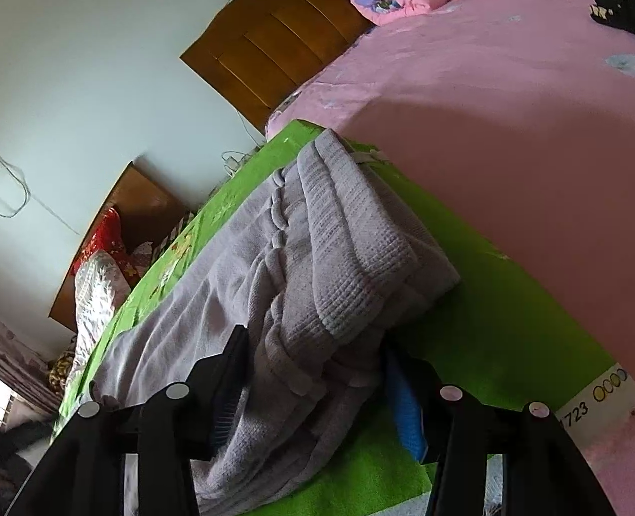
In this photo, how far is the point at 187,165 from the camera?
154.9 centimetres

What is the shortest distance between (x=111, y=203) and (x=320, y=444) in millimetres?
1872

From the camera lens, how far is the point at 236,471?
10.1cm

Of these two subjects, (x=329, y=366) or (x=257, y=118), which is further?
(x=257, y=118)

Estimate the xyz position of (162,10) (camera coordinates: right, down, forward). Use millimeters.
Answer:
(-788, -1277, 1058)

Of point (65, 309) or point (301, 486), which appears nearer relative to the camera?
point (301, 486)

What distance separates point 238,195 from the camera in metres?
0.461

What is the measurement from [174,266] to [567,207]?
1.762 ft

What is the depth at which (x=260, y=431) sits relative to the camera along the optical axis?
10.0 centimetres

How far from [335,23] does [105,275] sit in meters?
1.654

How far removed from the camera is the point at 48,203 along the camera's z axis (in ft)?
4.515

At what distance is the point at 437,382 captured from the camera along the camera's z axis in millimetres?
84

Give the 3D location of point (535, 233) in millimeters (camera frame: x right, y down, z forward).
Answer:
(174, -19, 203)

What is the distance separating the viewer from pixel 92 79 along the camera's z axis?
44.55 inches

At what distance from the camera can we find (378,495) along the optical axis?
91 millimetres

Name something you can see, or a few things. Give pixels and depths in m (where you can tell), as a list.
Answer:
- pants (308,251)
- pink bedsheet (534,126): 0.255 m
- red pillow (103,236): 1.421 m

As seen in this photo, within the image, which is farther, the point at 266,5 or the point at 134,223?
the point at 134,223

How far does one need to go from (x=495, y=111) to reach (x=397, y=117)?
0.638 feet
